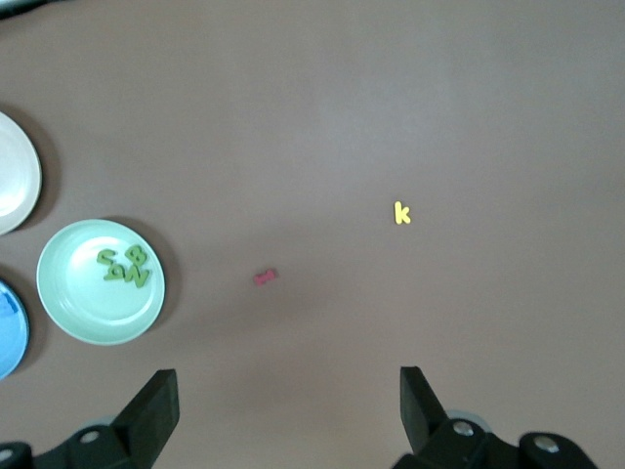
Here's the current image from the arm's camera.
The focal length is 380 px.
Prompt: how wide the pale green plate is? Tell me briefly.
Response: Probably around 0.194m.

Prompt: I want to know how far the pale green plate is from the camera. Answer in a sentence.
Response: The depth is 0.609m.

